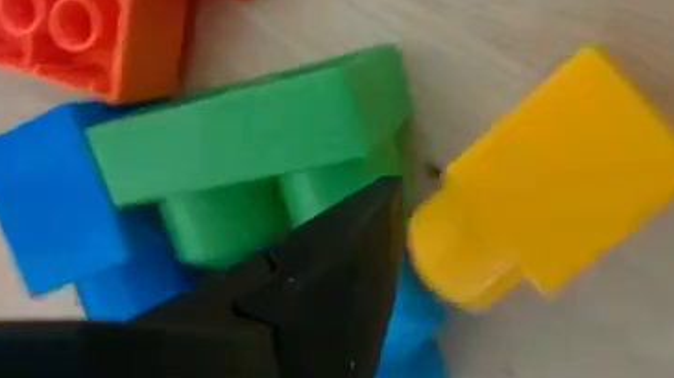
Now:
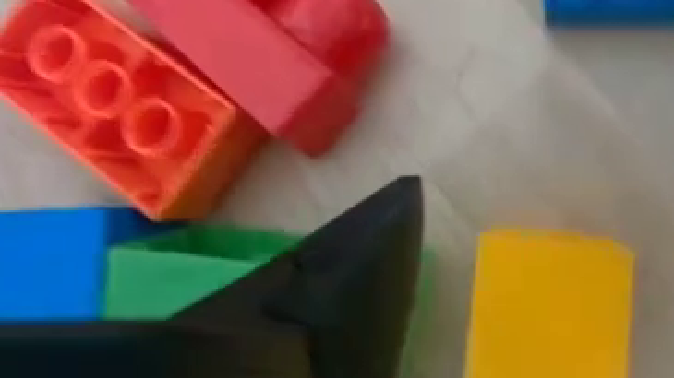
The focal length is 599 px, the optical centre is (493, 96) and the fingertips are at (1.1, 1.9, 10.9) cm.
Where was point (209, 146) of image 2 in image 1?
[127, 19]
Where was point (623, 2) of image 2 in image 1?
out of view
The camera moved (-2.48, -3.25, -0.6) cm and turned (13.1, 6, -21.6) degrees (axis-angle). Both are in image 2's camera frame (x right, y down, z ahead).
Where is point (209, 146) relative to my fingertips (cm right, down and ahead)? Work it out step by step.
In image 1: (127, 19)
Lens distortion: small
Without the rotation = (127, 19) rotated by (-13.1, -6, 21.6) degrees = (81, 6)
Parallax in y = 6 - 146 = -140 px
Pixels from centre = 6 - 96 = -90 px
Depth = (focal length · move down - pixels from centre · move ahead) / parallax = (599 · (-3.25) - (-90) · (-0.6)) / (-140) = (-1946.75 - 54) / (-140) = -2000.75 / (-140) = 14.3 cm
Right of the camera = (x - centre x) · depth / focal length = (209 - 493) · 14.3 / 599 = -6.8 cm
Down from the camera = (y - centre y) · depth / focal length = (146 - 96) · 14.3 / 599 = 1.2 cm
From the fingertips = (right, down, depth) - fingertips = (-6.8, 1.2, 14.3) - (1.1, 1.9, 10.9) = (-7.9, -0.7, 3.4) cm
If I closed now, would that point be between the fingertips? no
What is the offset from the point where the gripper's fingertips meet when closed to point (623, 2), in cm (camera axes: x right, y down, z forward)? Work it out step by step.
In image 1: out of view, so can't triangulate
Depth ≈ 13.9 cm
Right of the camera = (x - centre x) · depth / focal length = (623 - 493) · 13.9 / 599 = 3.0 cm
Down from the camera = (y - centre y) · depth / focal length = (2 - 96) · 13.9 / 599 = -2.2 cm
From the fingertips = (right, down, depth) - fingertips = (3.0, -2.2, 13.9) - (1.1, 1.9, 10.9) = (1.9, -4.1, 3.0) cm
If I closed now, would that point be between the fingertips? no
